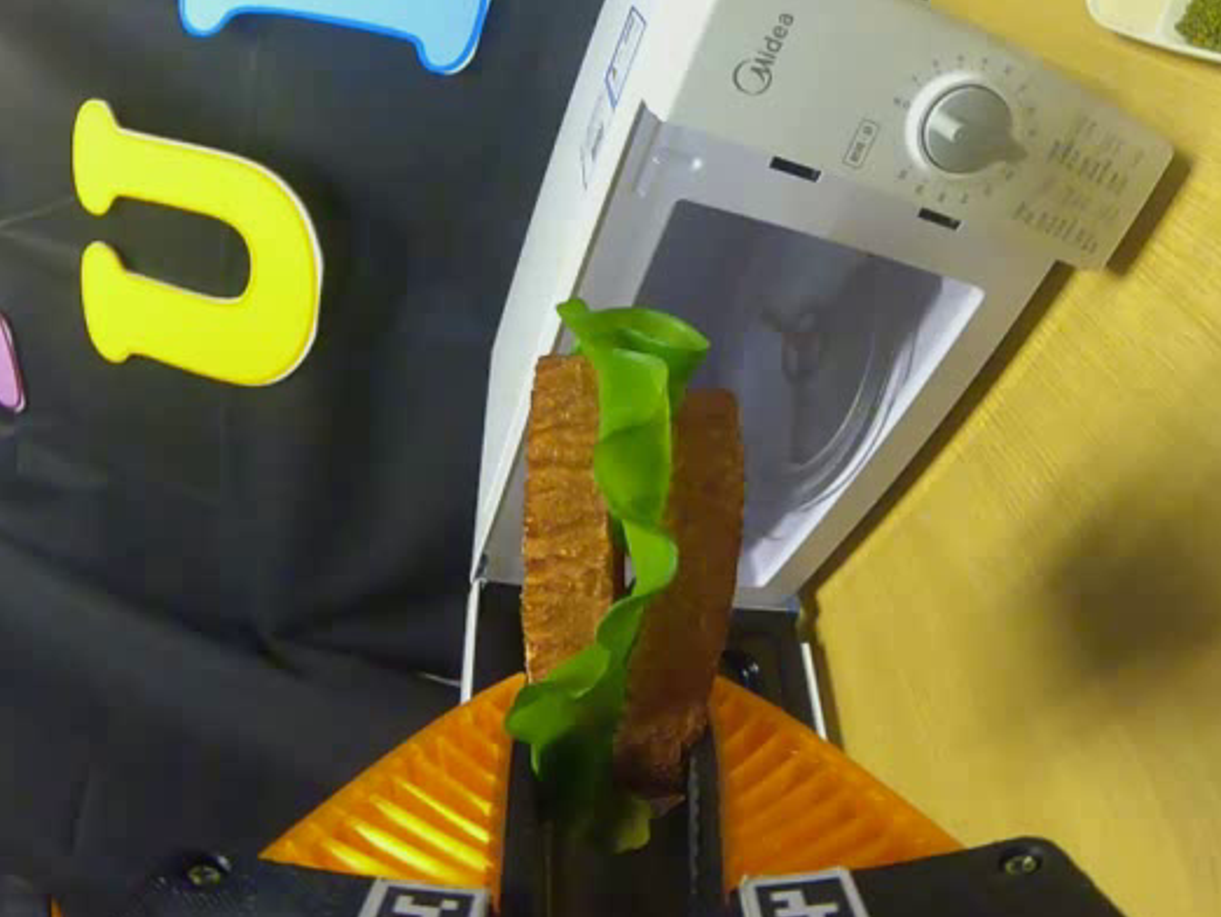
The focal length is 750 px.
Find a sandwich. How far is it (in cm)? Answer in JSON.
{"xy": [630, 440], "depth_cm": 11.0}
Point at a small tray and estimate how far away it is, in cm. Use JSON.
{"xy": [1140, 15], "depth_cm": 26.3}
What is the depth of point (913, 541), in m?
0.425
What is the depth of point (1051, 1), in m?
0.347
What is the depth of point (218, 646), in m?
0.846
